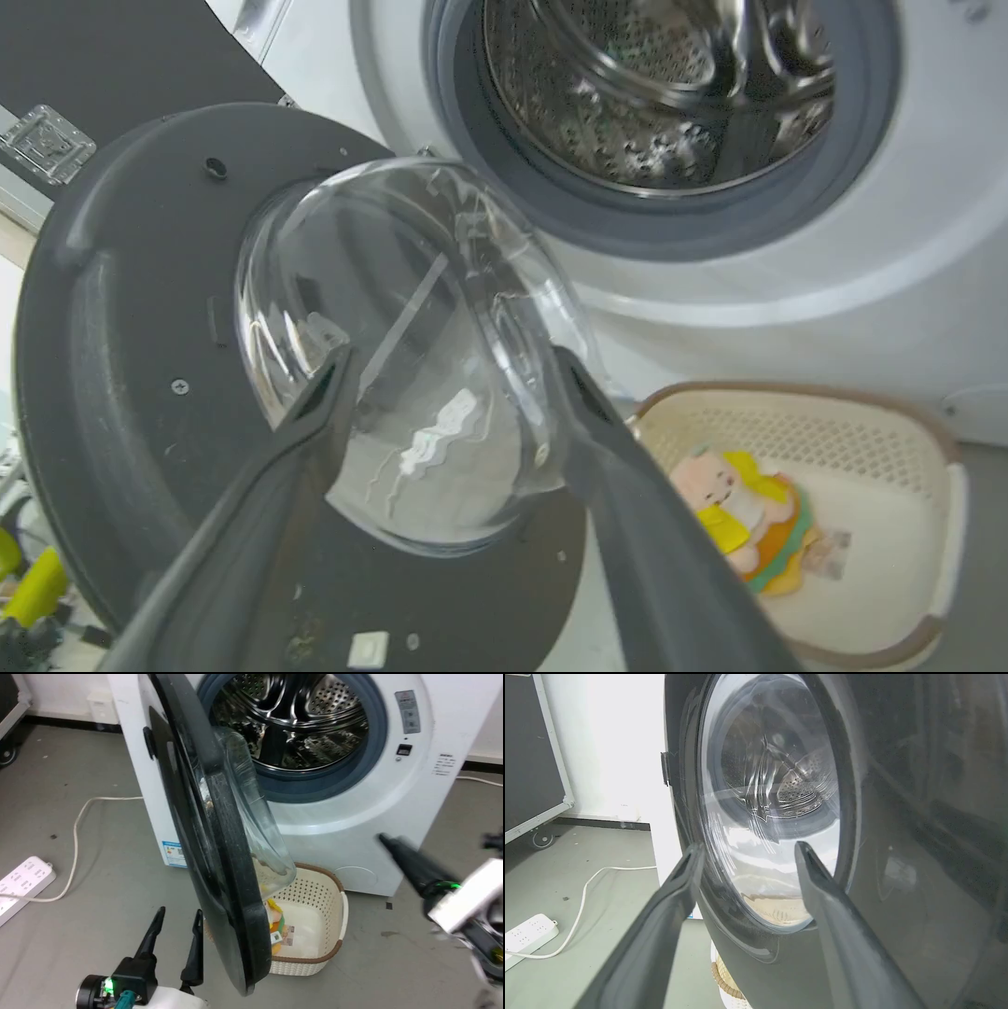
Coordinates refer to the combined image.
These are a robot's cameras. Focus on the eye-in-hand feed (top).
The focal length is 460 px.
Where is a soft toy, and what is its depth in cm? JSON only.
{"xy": [730, 523], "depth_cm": 45.2}
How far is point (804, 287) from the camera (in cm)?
38.5
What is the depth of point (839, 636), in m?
0.42
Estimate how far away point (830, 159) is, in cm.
30.1
